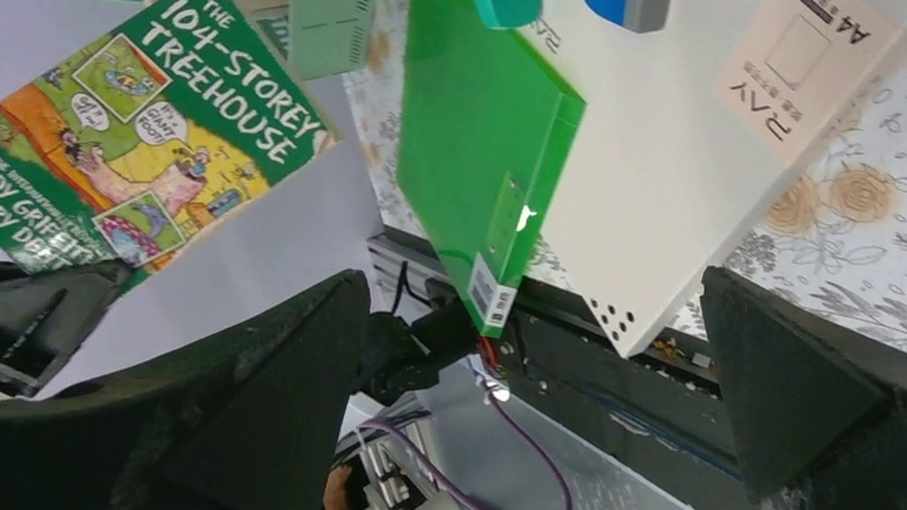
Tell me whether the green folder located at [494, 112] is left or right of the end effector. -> Left
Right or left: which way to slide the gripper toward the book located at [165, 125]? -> Left
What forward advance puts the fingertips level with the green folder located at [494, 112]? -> 290 millimetres
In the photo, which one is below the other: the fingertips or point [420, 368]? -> Point [420, 368]
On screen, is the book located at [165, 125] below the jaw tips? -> No
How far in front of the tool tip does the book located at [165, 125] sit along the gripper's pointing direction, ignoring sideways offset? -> 184 millimetres
